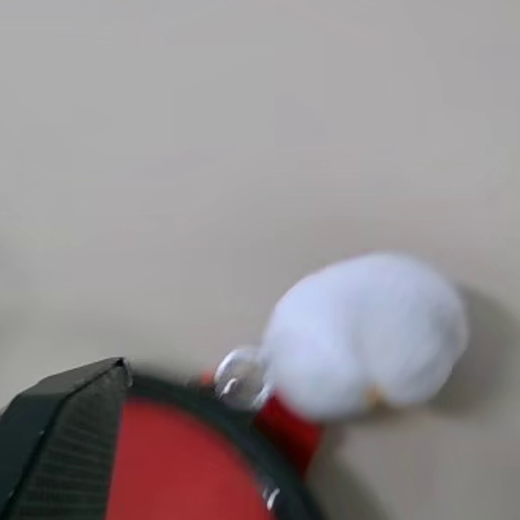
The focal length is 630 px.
> how long is the small white fluffy pompom at 365,332 actually, not in the image
Answer in inches. Digits only.
2.9
> Looking at the small white fluffy pompom at 365,332, how wide is it? Answer in inches. Digits only.
2.0
> camera to the small white fluffy pompom at 365,332 distance pls
Answer in inches. Digits only.
7.8
